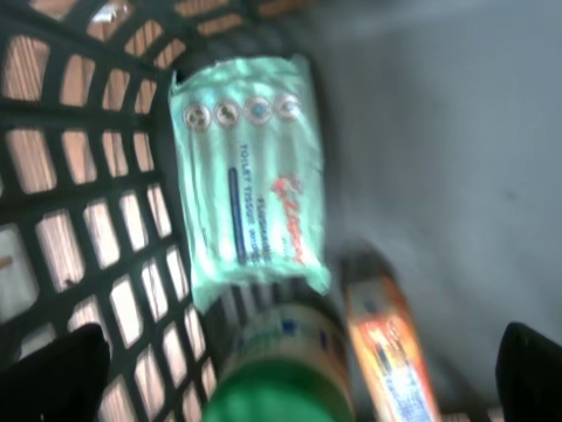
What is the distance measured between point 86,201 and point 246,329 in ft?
0.347

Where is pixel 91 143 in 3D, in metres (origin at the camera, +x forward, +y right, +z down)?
(0.162, -0.081, -0.029)

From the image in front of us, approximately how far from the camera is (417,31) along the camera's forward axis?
0.631 feet

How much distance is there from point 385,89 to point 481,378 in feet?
0.562

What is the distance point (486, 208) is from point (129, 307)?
0.609 ft

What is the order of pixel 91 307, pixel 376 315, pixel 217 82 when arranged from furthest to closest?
pixel 217 82
pixel 376 315
pixel 91 307

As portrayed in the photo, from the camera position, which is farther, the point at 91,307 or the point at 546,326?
the point at 546,326

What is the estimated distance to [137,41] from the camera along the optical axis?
0.546ft

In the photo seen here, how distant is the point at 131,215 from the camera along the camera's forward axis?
182 mm

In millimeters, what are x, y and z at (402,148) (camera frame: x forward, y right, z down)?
(203, 65, -34)

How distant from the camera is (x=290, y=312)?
0.210 m

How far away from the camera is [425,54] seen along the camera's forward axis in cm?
19.4

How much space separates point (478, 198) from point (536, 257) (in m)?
0.045

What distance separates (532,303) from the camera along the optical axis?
0.205m

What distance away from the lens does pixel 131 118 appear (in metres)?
0.188

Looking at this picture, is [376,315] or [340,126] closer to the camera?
[376,315]

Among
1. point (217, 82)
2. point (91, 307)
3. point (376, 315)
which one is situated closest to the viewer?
point (91, 307)

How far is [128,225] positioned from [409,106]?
0.153 metres

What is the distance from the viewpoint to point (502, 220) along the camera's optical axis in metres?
0.202

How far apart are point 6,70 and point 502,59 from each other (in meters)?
0.214

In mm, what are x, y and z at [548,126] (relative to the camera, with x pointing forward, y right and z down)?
(191, 137, -43)

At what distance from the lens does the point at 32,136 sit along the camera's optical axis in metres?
0.135
